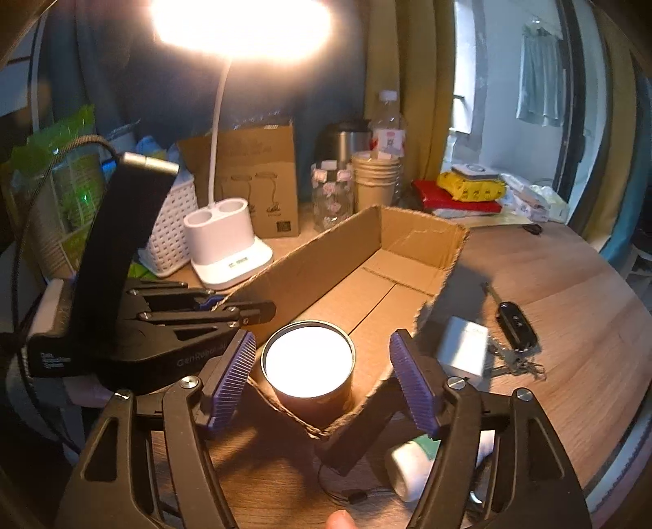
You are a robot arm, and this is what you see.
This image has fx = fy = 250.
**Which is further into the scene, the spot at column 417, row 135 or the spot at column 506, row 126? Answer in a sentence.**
Measured from the camera, the farther of the spot at column 417, row 135 and the spot at column 506, row 126 is the spot at column 506, row 126.

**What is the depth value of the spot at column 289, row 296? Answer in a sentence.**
The range from the camera to the spot at column 289, row 296 is 236 mm.

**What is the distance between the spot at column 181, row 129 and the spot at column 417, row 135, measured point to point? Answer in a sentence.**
In the real scene, the spot at column 181, row 129 and the spot at column 417, row 135 are separated by 446 mm, point to point.

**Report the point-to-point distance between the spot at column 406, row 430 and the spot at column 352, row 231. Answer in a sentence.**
The distance separating the spot at column 406, row 430 and the spot at column 352, row 231 is roughly 216 mm.

